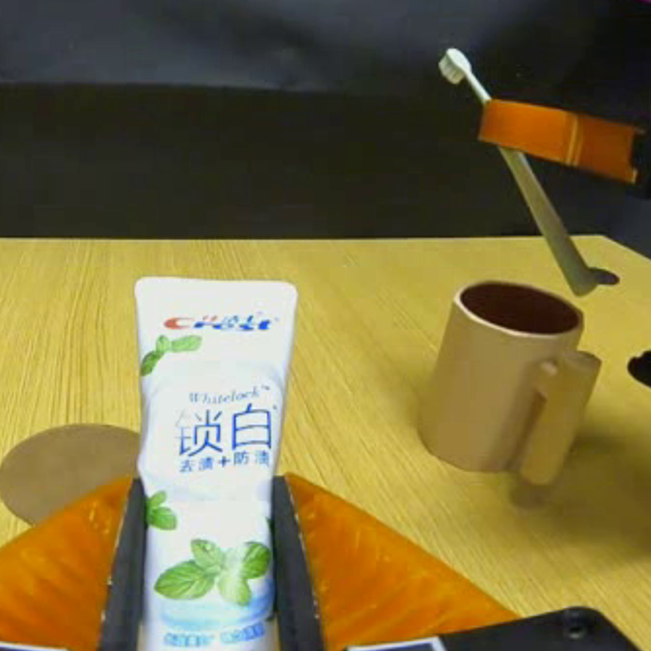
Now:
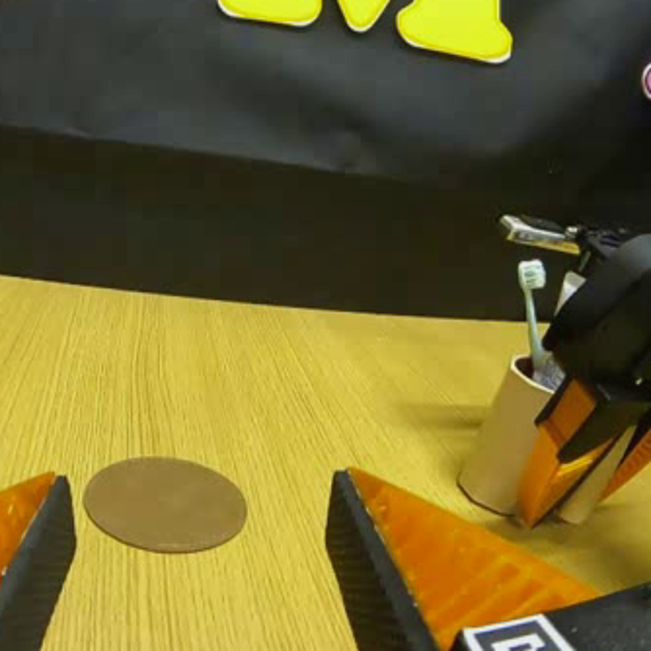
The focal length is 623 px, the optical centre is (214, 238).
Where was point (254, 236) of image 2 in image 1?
[200, 171]
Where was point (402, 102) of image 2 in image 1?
[344, 11]
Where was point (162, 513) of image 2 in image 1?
[84, 486]
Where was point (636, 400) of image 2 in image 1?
moved
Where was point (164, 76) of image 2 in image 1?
[82, 12]
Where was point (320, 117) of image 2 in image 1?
[256, 38]
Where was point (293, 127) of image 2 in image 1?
[227, 51]
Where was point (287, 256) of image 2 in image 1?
[239, 189]
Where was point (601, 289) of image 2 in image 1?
moved
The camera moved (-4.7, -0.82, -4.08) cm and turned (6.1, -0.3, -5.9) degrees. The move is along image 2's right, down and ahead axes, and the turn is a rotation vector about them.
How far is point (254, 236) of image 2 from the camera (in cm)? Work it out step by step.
Same point in image 1: (200, 171)
Lens distortion: too large to triangulate
Estimated depth: about 64.1 cm
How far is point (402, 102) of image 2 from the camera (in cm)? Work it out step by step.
Same point in image 1: (344, 11)
Lens distortion: too large to triangulate
Estimated depth: about 62.5 cm
